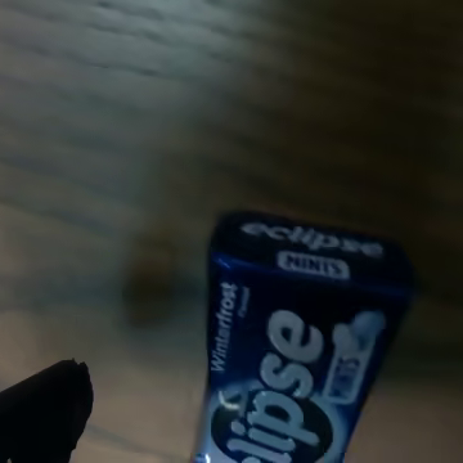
Wrist-cam up/down from the tool axis toward the blue pack = up
